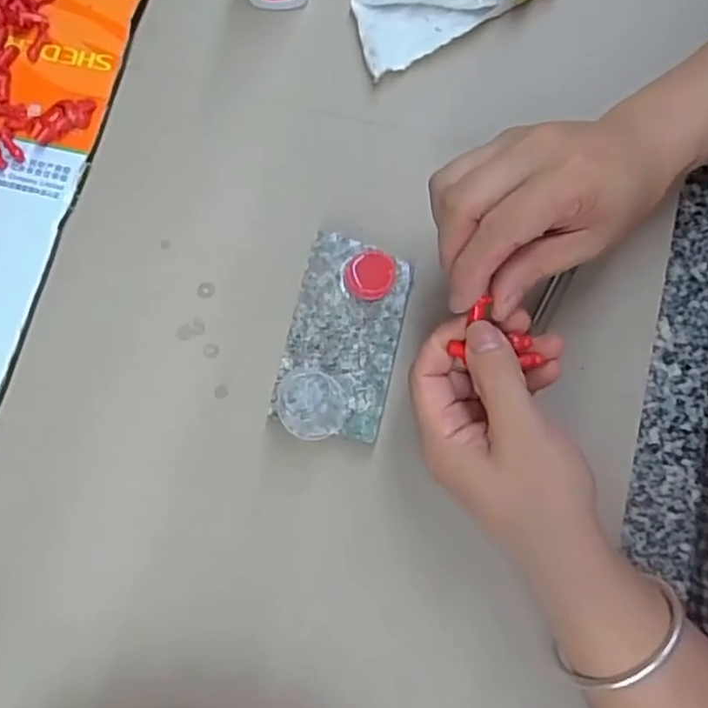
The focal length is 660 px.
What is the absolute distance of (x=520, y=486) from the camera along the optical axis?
0.279 meters

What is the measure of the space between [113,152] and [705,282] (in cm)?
36.9

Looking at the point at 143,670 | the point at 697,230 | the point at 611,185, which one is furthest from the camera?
the point at 697,230

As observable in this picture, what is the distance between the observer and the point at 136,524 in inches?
14.33

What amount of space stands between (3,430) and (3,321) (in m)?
0.066

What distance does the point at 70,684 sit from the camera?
0.352m

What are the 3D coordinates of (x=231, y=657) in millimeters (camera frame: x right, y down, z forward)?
(-66, 163, 358)

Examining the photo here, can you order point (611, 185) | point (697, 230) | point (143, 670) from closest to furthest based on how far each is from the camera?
point (611, 185)
point (143, 670)
point (697, 230)

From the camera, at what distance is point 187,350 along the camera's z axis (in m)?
0.387

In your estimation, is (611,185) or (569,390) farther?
(569,390)

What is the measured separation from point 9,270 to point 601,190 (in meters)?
0.334

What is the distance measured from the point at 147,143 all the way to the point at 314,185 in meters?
0.112

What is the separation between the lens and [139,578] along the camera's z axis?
1.183 feet

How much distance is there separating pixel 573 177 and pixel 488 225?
3.9 cm

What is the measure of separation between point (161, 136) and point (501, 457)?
11.79 inches

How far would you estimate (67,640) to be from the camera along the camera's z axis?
0.357 m

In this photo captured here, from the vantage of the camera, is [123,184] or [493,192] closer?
[493,192]

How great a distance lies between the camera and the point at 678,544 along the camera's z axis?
1.155 ft

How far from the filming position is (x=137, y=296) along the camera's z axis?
39.1 centimetres

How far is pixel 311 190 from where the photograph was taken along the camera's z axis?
417 millimetres

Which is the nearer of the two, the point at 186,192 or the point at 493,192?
the point at 493,192

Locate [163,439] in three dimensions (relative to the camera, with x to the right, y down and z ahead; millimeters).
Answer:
(-109, 48, 374)

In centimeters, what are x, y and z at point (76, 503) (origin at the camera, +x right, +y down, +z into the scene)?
(-15.4, 8.2, 36.4)
